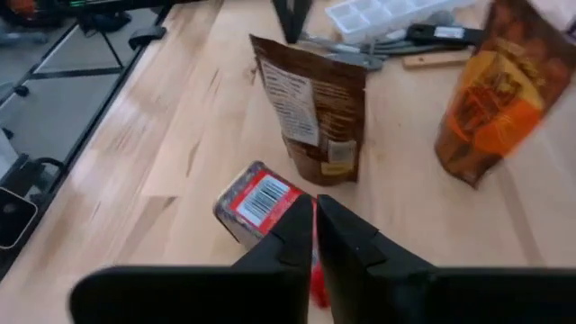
[request] what is distance of point (x=367, y=198) to the camera
[reply] ~23.6 cm
[request] Which one is more in the foreground, point (x=101, y=102) or the red-topped tin at (x=259, y=203)?
[reply] the red-topped tin at (x=259, y=203)
[request] Can you tell me which is farther away, point (x=97, y=264) or point (x=22, y=30)?
[reply] point (x=22, y=30)
[request] For the log: distance between point (x=97, y=264) and the red-topped tin at (x=259, y=203)?
[reply] ~16.7 cm
[request] What is the depth value of point (x=193, y=160)?
[reply] ~29.1 cm
[request] camera distance: point (x=94, y=36) less than point (x=463, y=212)? Reply YES or NO.
[reply] NO
[request] what's the real distance point (x=367, y=198) to point (x=193, y=160)
[reply] ~17.0 cm
